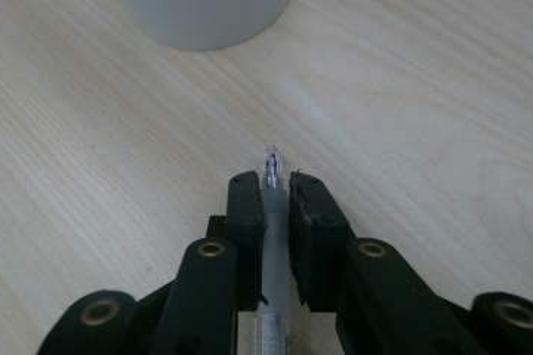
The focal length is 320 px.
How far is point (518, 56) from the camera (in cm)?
12.6
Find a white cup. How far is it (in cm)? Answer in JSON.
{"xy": [194, 25], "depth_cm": 12.7}
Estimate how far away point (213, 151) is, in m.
0.124
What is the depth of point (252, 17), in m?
0.130
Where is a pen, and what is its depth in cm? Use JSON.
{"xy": [273, 327], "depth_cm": 7.9}
